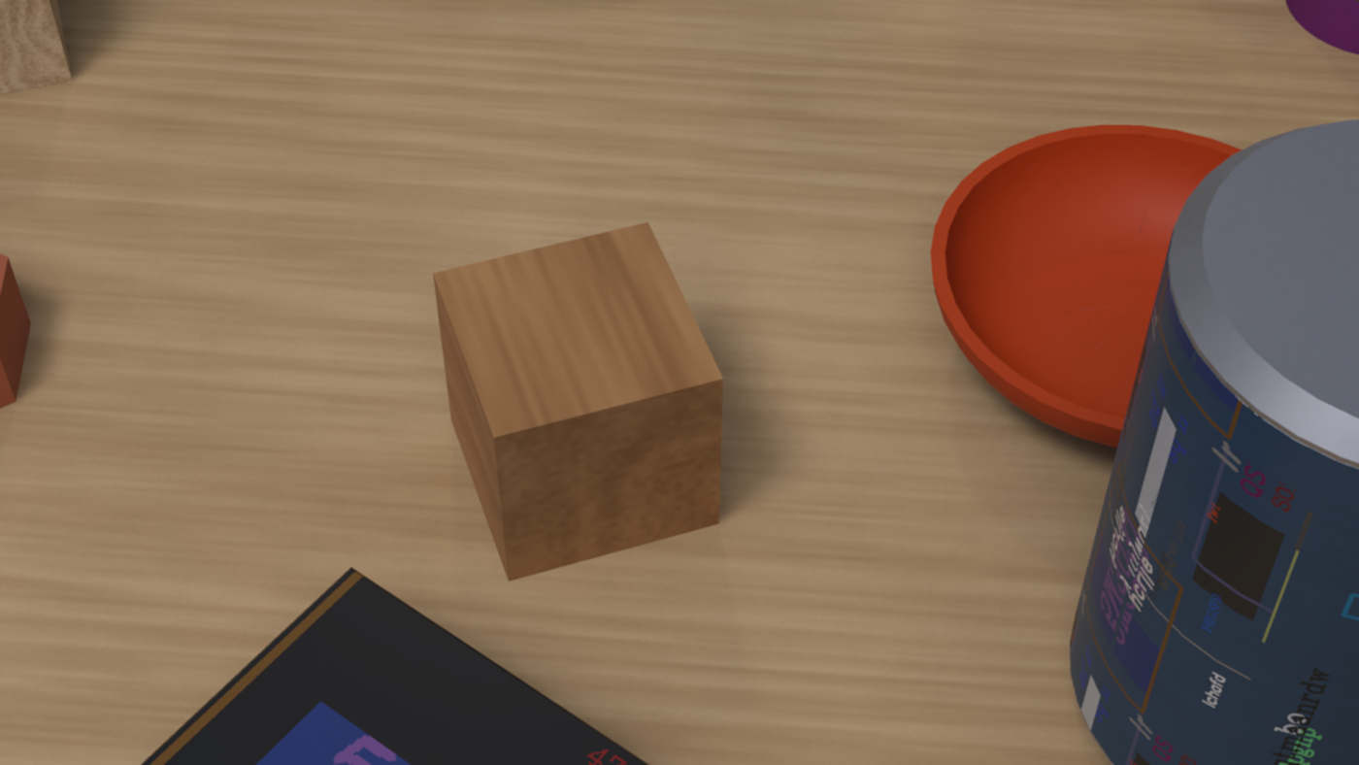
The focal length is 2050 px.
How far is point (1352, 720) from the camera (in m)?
0.318
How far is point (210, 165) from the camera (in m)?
0.472
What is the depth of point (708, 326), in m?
0.439
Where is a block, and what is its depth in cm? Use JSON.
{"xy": [581, 398], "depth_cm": 36.8}
